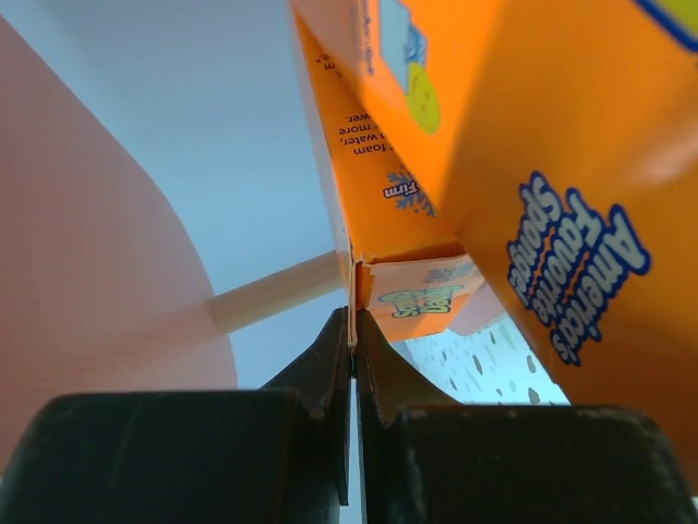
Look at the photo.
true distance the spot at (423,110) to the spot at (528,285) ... 43 millimeters
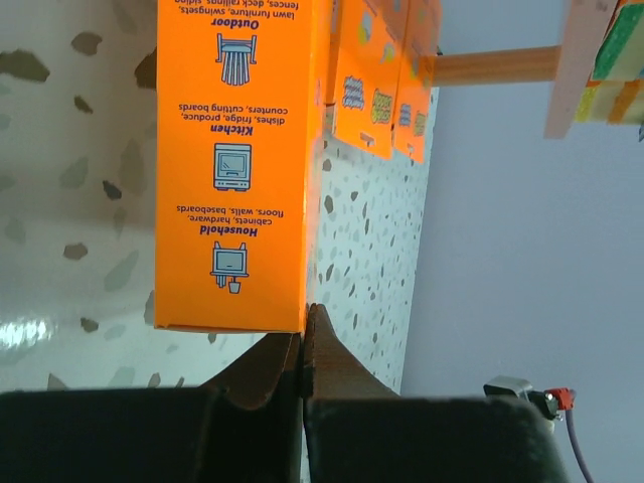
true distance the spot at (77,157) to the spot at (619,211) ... 762 millimeters
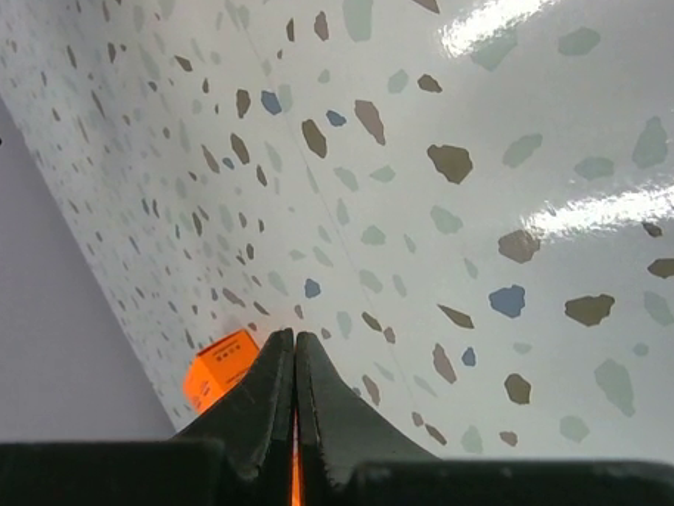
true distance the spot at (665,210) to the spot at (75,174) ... 596 millimeters
